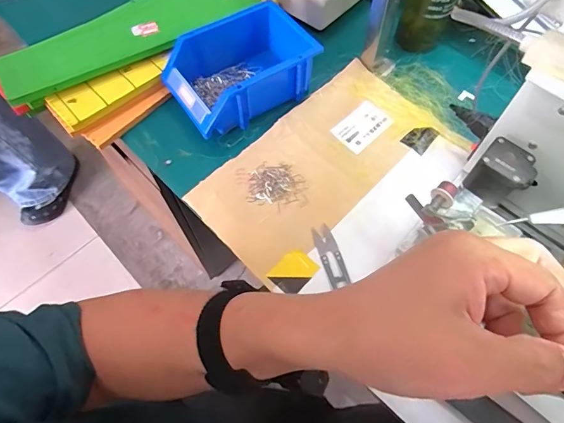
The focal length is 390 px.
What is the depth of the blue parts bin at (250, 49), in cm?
51.9
